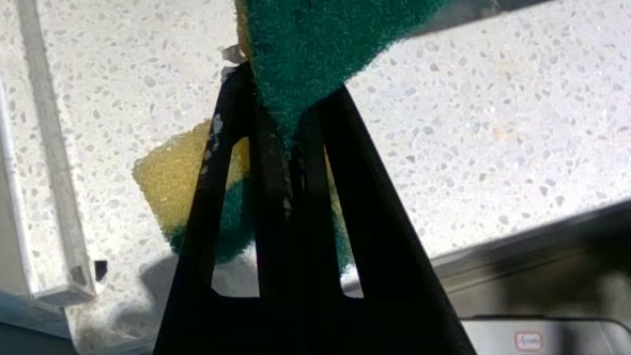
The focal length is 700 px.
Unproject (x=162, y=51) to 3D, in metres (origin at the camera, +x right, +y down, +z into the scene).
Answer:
(-0.075, -0.061, 0.329)

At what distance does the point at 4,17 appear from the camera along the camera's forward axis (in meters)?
0.28

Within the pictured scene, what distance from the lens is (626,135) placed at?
0.33 metres

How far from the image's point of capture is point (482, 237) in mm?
306

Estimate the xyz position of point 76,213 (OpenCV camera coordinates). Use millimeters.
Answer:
(-102, 15, 290)

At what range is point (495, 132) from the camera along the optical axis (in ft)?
1.07

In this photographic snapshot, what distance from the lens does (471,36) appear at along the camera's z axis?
1.132ft

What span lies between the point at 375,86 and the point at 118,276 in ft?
0.47

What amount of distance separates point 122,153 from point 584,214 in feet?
0.66

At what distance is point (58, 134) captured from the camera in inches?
11.65

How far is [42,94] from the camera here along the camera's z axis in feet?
0.95

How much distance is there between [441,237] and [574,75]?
0.11 meters

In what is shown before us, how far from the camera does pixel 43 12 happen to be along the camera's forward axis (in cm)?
32.4

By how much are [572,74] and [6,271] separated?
26.4 cm

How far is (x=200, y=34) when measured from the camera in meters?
0.34

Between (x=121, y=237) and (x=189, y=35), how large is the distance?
105 mm

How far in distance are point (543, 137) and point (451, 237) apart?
66mm

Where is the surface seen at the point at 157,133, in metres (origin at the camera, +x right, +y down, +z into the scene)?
(-0.072, -0.020, 0.312)
